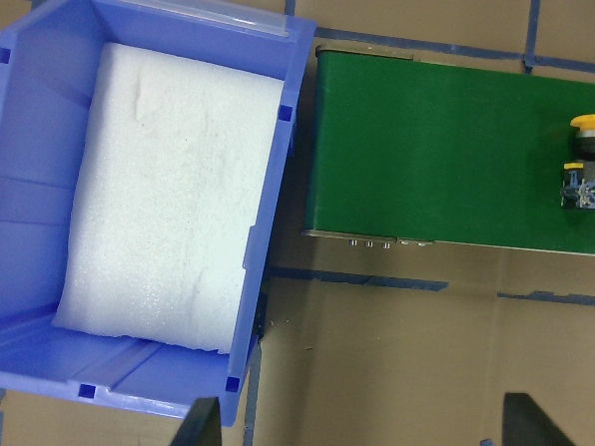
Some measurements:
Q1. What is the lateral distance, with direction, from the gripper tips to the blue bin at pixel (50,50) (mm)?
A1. 217 mm left

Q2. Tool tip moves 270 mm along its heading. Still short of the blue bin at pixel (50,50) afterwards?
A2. No

